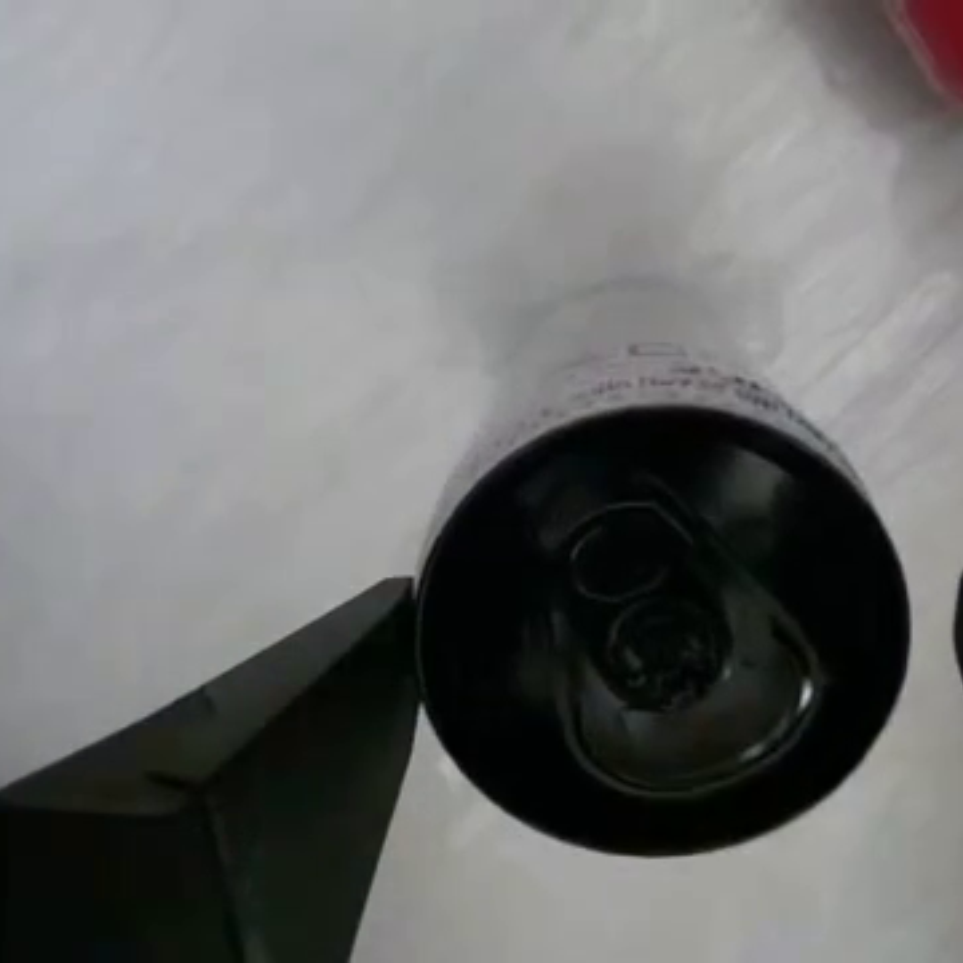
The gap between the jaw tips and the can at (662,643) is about 0.7 cm.
